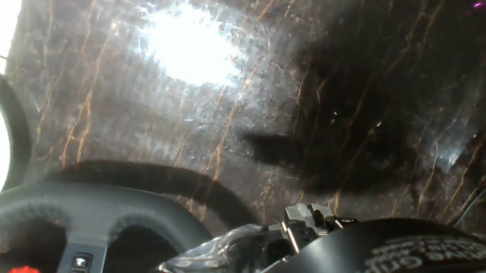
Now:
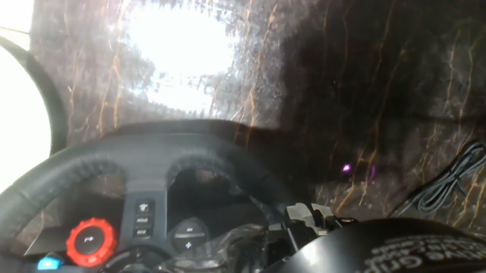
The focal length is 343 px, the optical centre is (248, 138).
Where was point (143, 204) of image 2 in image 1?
[80, 258]
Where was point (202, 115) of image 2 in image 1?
[166, 162]
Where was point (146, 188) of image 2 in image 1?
[87, 241]
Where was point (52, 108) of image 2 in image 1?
[18, 134]
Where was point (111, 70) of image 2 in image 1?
[82, 106]
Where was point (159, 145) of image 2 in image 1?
[108, 198]
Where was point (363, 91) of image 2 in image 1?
[329, 162]
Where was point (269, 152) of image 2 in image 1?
[228, 206]
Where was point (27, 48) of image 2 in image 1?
[3, 72]
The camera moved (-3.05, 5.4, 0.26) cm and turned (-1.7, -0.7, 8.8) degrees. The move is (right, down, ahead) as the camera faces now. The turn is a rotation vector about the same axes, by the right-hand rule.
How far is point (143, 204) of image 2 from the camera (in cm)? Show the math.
Match in image 1: (80, 258)
Lens distortion: small
Corrected for the turn = (80, 258) rotated by (1.7, 0.7, -8.8) degrees = (106, 270)
Shift in y = 270 - 204 = 66 px
Pixels from centre = 270 - 138 = 132 px
Depth = (focal length · move down - pixels from centre · move ahead) / shift = (343 · 5.4 - 132 · 0.26) / 66 = (1852.2 - 34.32) / 66 = 1817.88 / 66 = 27.5 cm
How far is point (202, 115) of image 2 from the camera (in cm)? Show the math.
Match in image 1: (166, 162)
Lens distortion: small
Corrected for the turn = (166, 162) rotated by (1.7, 0.7, -8.8) degrees = (174, 164)
Shift in y = 164 - 115 = 49 px
Pixels from centre = 164 - 138 = 26 px
Depth = (focal length · move down - pixels from centre · move ahead) / shift = (343 · 5.4 - 26 · 0.26) / 49 = (1852.2 - 6.76) / 49 = 1845.44 / 49 = 37.7 cm
